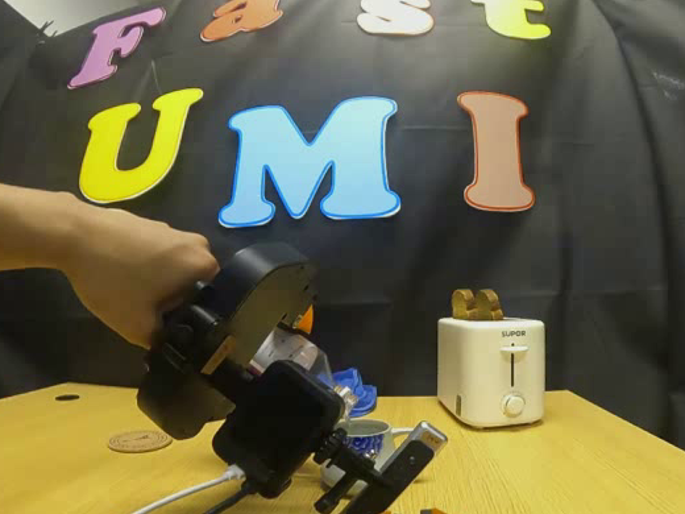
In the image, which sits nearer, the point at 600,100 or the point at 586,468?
the point at 586,468

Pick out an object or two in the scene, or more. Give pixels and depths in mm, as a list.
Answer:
- coaster [138, 442]: 464 mm
- white toaster [492, 372]: 509 mm

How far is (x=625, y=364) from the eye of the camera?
2.091ft

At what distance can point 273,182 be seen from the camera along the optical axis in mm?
827

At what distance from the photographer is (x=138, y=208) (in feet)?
2.738

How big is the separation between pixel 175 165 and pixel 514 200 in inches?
27.89

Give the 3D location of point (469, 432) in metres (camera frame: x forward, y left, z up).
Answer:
(0.499, -0.168, -0.265)

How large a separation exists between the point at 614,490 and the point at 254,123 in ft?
3.030

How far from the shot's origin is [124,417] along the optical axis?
0.591 meters

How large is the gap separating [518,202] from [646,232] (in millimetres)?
268

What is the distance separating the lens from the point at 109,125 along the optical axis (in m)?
0.880

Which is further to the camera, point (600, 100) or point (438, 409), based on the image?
point (600, 100)

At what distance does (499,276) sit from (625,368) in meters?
0.322

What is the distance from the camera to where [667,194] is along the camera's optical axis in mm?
629

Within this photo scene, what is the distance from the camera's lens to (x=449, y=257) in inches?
30.77

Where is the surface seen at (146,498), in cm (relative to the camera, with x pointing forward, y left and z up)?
(30.5, 19.8, -24.1)

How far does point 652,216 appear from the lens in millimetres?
658
